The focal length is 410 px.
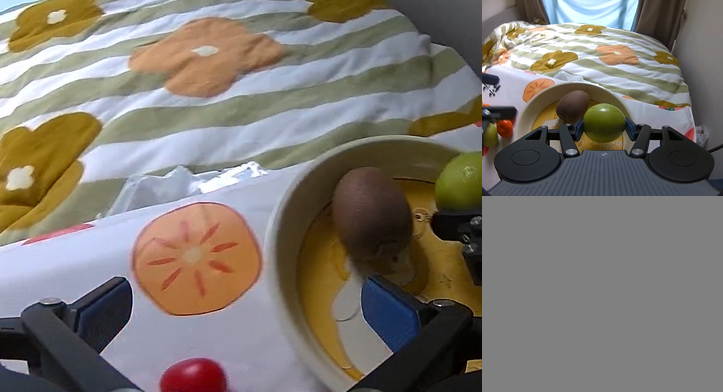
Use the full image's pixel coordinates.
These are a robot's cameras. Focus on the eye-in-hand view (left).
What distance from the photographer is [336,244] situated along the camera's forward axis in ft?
0.843

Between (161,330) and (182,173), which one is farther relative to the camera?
(182,173)

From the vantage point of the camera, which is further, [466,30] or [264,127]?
[466,30]

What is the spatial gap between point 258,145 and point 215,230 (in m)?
0.338

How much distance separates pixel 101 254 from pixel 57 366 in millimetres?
200

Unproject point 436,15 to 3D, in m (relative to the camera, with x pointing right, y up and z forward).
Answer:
(0.520, 0.480, 0.915)

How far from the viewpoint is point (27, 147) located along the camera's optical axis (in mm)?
608

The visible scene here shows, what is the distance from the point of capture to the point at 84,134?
61.5cm

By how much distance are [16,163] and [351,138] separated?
20.85 inches

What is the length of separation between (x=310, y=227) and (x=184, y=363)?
0.387 feet

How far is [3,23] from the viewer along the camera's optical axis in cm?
91.3

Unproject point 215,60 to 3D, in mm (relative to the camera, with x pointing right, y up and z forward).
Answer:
(-49, 254, 736)

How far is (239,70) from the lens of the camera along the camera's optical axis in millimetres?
718

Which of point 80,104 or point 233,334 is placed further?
point 80,104

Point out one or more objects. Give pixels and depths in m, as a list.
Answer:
- small red fruit (194, 376): 0.191 m
- cream bowl (287, 205): 0.242 m
- brown kiwi (371, 212): 0.232 m
- flowered quilt (145, 73): 0.713 m

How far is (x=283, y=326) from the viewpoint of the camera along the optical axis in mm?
194

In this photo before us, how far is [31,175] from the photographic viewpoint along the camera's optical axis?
57.5 cm

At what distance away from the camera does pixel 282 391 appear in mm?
204
